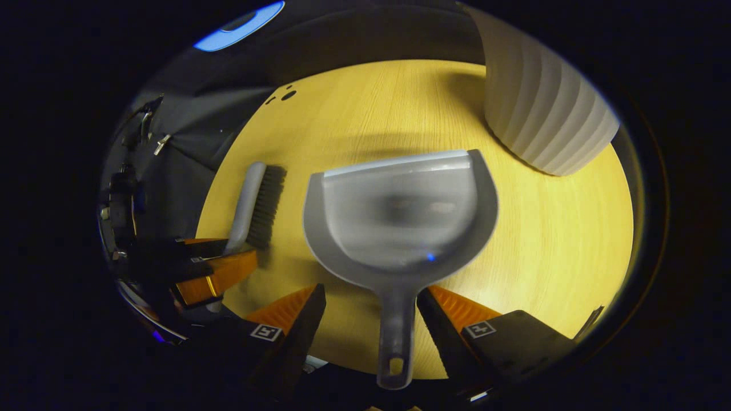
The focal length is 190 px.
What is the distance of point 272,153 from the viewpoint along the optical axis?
31.8 centimetres

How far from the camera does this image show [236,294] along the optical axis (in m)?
0.227

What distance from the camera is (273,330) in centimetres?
6.3

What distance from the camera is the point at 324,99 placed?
0.341 m

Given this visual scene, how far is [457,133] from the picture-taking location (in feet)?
0.688

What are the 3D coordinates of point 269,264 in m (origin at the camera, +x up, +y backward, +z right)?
(-0.089, -0.227, -0.140)

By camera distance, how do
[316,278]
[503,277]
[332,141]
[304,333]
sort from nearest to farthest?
[304,333]
[503,277]
[316,278]
[332,141]

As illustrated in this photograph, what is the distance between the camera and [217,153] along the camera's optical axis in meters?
0.582

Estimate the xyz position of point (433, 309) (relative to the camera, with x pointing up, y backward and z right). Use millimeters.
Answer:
(-75, -99, 44)

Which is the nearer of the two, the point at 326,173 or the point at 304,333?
the point at 304,333

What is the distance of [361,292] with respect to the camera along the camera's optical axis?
0.179 meters

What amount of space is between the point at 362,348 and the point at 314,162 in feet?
0.983

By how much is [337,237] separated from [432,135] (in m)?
0.197

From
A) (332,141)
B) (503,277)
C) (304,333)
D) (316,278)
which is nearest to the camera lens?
(304,333)

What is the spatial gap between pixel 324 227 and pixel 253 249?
0.482 feet

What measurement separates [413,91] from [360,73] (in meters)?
0.203

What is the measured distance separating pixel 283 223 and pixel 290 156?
140 millimetres

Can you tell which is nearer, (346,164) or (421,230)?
(421,230)

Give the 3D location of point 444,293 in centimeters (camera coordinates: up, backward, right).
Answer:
(-7.1, -11.5, 5.8)

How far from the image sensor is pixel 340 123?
0.939ft

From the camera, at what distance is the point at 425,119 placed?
0.771 ft

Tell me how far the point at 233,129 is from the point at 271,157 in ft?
1.813

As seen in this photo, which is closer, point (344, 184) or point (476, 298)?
point (476, 298)
